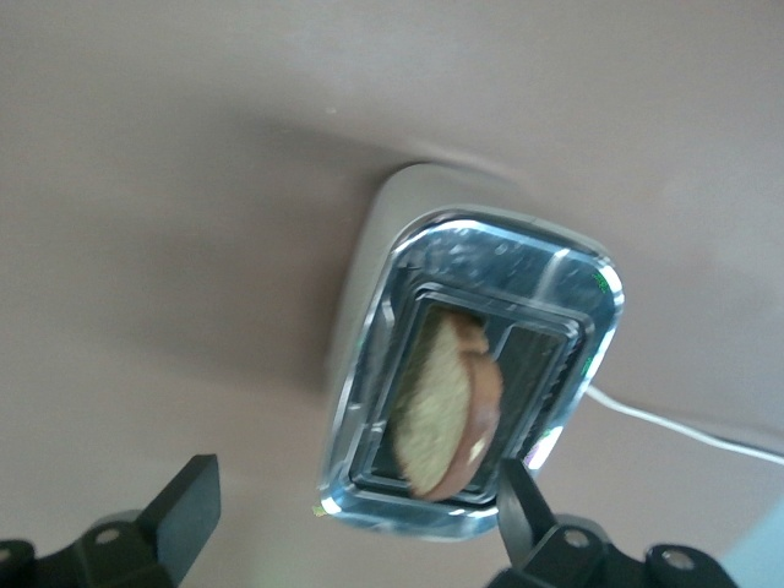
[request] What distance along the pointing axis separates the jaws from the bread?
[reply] 101mm.
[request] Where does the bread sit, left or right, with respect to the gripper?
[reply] Right.
